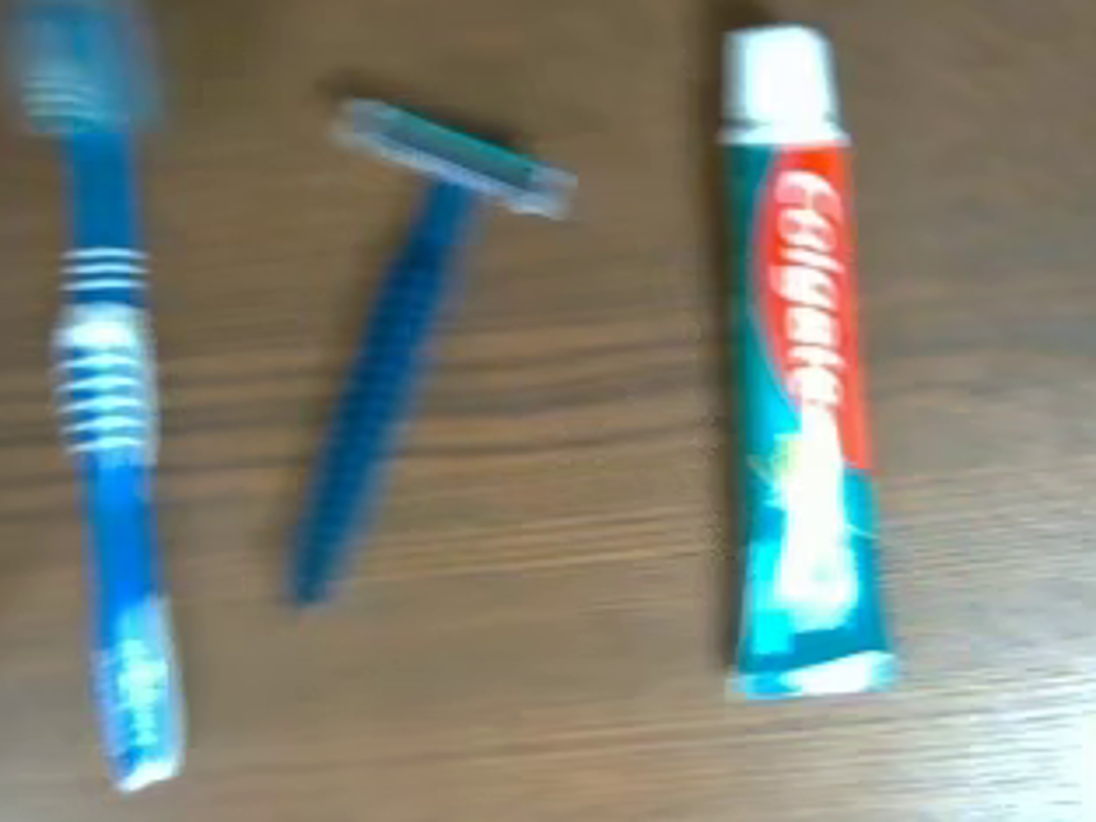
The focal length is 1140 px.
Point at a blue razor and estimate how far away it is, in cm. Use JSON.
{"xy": [477, 173], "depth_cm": 25.5}
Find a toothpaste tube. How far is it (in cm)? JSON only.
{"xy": [814, 627], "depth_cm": 25.2}
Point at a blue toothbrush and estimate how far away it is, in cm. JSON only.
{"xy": [68, 1], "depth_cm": 25.5}
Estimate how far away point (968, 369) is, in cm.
25.4
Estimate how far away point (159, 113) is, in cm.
26.5
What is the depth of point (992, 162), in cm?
24.9
